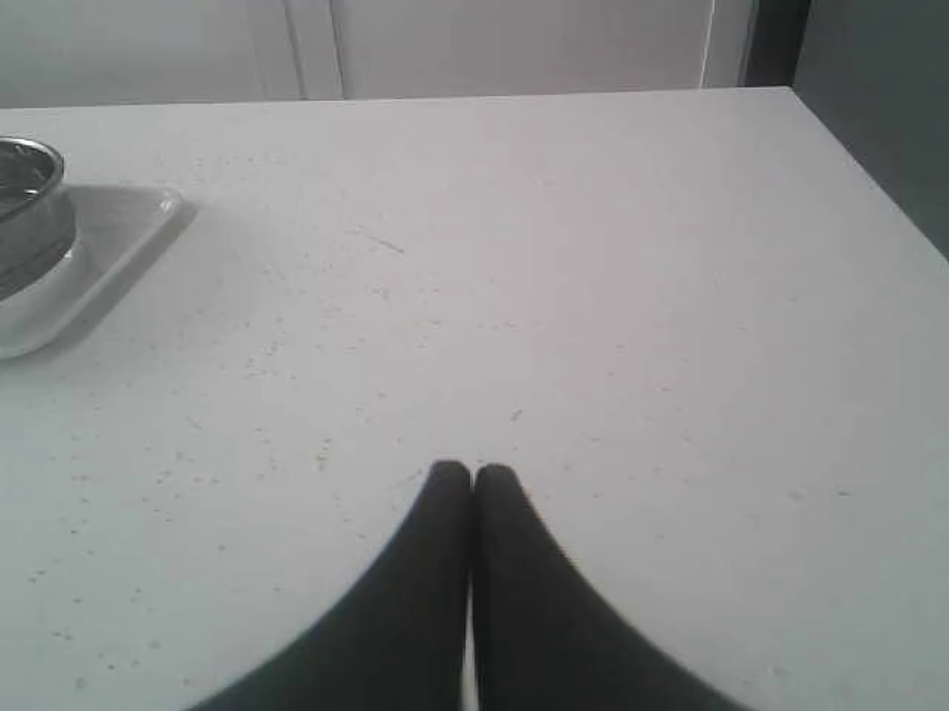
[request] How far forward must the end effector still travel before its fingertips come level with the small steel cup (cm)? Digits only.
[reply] 33.7
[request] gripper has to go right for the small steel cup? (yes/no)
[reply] No
